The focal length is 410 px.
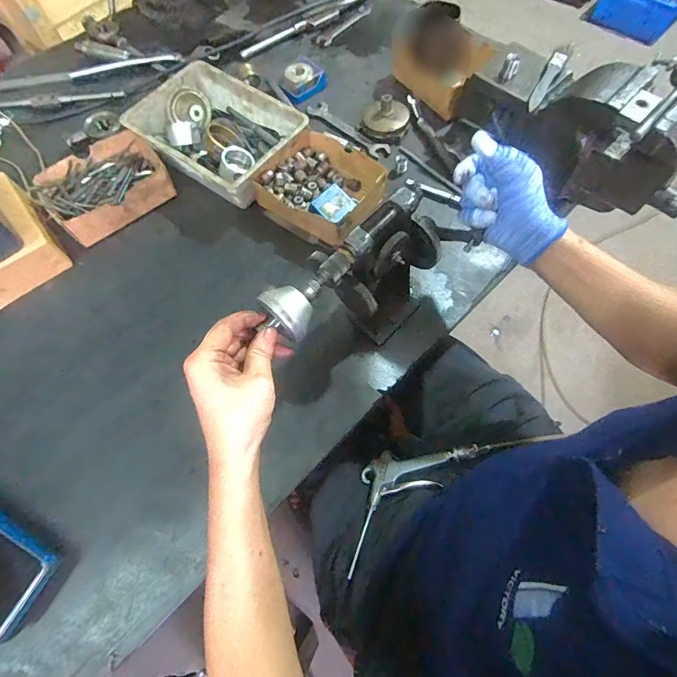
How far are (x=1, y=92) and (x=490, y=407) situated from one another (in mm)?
1040

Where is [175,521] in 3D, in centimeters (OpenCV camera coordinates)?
(-17.6, 19.7, 43.7)

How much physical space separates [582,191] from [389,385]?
40.8 centimetres

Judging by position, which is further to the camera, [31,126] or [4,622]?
[31,126]

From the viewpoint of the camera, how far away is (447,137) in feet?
2.220

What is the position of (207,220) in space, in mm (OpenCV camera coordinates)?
(-199, -180, 616)

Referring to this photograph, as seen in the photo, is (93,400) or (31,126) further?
(31,126)

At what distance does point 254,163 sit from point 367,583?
58.7 centimetres

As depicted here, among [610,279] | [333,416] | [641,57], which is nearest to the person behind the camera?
[610,279]

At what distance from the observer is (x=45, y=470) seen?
1.503 feet

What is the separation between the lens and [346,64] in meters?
0.764

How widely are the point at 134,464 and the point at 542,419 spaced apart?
556mm

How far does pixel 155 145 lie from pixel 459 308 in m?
0.506

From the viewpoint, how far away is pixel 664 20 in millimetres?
1768

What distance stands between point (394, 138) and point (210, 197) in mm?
312

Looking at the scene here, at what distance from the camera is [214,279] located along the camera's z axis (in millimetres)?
583

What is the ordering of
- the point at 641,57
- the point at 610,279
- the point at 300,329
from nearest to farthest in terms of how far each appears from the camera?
the point at 300,329, the point at 610,279, the point at 641,57

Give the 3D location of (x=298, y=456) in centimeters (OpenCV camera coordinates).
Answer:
(-4.6, 13.6, 46.9)

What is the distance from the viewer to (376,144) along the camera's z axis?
2.179 ft

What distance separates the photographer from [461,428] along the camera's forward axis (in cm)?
58.6

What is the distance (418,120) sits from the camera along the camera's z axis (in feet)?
2.217

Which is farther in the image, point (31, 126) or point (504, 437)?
point (31, 126)

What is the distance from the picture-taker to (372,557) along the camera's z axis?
506 millimetres
